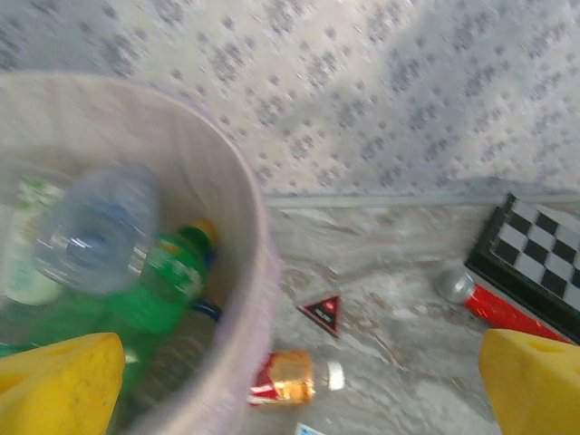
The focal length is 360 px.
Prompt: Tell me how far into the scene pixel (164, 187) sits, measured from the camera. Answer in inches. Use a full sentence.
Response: The z-distance from the camera to pixel (164, 187) is 12.5 inches.

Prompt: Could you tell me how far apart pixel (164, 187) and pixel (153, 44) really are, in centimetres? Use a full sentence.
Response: Pixel (164, 187) and pixel (153, 44) sit about 17.8 centimetres from each other.

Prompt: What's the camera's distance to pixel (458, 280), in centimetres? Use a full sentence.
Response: The depth of pixel (458, 280) is 50.6 centimetres.

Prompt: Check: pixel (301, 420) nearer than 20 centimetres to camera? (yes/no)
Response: no

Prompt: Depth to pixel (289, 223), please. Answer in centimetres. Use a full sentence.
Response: Pixel (289, 223) is at a depth of 57.8 centimetres.

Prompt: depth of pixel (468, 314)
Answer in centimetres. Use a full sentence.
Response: In this image, the depth of pixel (468, 314) is roughly 53.4 centimetres.

